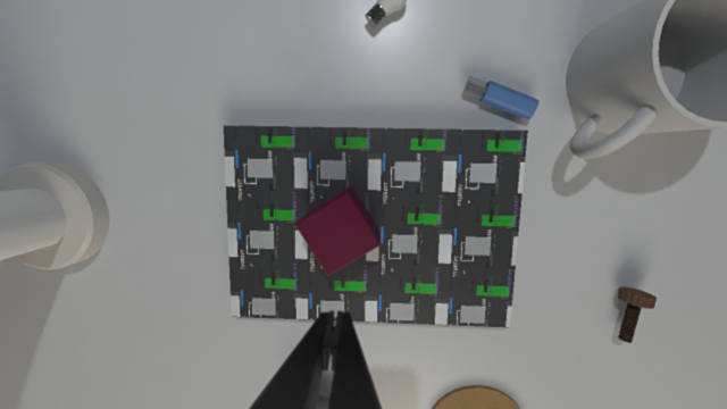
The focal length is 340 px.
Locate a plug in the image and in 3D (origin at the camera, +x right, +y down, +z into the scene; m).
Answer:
(501, 97), at (0.103, -0.080, 0.253)

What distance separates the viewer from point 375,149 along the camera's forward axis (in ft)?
0.86

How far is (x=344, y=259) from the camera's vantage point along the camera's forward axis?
23.2 cm

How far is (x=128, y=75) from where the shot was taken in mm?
276

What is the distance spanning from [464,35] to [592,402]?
33.6 cm

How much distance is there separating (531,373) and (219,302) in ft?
0.93

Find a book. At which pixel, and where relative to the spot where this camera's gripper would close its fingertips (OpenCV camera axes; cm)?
(415, 207), offset (5.2, -4.5, 13.0)

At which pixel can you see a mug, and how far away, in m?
(633, 77), 0.196 m

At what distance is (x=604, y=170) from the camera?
0.892 feet

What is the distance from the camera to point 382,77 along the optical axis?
0.880 feet

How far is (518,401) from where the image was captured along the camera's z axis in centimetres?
30.6

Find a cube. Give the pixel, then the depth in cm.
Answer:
(340,231), 22.9 cm

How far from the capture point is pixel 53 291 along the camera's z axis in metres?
0.31

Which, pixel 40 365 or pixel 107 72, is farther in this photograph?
pixel 40 365

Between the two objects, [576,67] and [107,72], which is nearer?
[576,67]

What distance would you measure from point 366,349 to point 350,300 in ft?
0.19

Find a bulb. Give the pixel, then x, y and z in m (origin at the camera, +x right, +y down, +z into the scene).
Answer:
(383, 10), at (0.015, -0.142, 0.247)

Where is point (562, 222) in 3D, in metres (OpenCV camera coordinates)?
(0.165, 0.015, 0.279)

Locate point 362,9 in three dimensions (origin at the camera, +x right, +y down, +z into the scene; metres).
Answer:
(0.000, -0.150, 0.261)

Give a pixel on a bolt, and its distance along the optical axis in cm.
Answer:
[633,309], 27.3 cm

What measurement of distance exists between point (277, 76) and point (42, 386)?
37.0cm

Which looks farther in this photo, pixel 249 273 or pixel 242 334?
pixel 242 334

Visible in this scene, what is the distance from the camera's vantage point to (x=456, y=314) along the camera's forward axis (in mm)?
280
